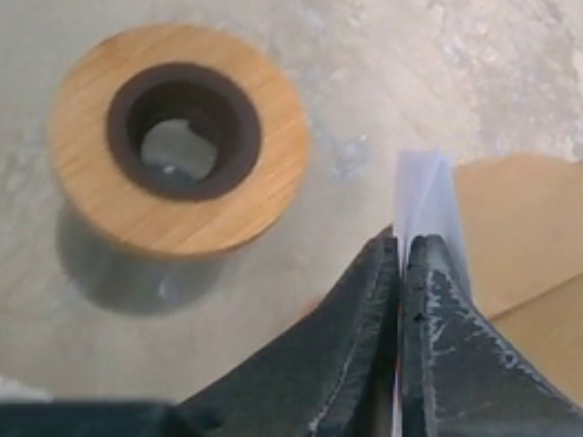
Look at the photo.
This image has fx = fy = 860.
How far off is point (186, 118) from whoever took this picture?
1) 138 mm
2) 224 mm
3) 85 mm
4) 364 mm
-> 4) 364 mm
For my depth test, please say which of point (244, 215) and point (7, 235) is the farther object.
1) point (244, 215)
2) point (7, 235)
-> 2) point (7, 235)
What's the camera's distance to point (126, 208)?
1) 337 mm
2) 116 mm
3) 198 mm
-> 1) 337 mm
Tell me the distance between point (126, 208) and point (186, 118).
1) 27 mm
2) 49 mm
3) 167 mm
4) 91 mm
-> 2) 49 mm
Which is closer: point (173, 137), point (581, 201)?
1) point (581, 201)
2) point (173, 137)
-> 1) point (581, 201)
Work out how far point (350, 179) is from the camera's viewpoint.
1) 522 mm
2) 899 mm
-> 1) 522 mm
Next, the distance between point (173, 137) and point (350, 179).
1) 110 mm
2) 176 mm
-> 2) 176 mm
